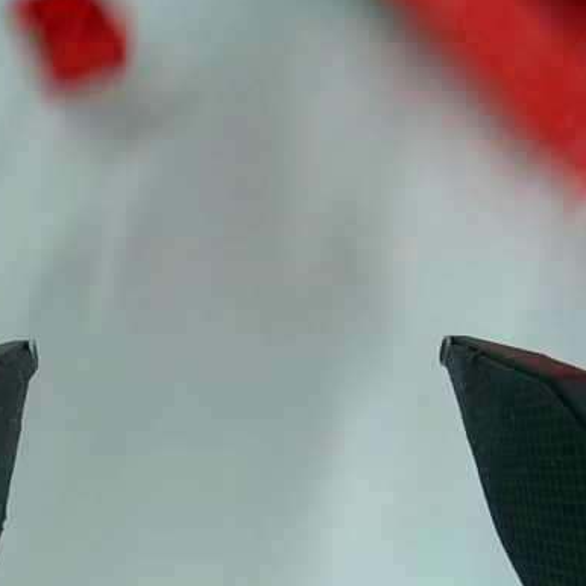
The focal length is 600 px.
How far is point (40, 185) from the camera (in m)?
0.20
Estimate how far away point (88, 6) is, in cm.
20.4
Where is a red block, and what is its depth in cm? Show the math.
Pixel: (76, 32)
Opposite edges: (34, 47), (113, 8)
Size in pixels = √((113 − 34)² + (47 − 8)²) = 88 px
Real size ≈ 3.0 cm
Distance = focal length × real size ÷ size in pixels = 600 × 3.0 ÷ 88 = 20.5 cm
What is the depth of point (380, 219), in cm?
19.9
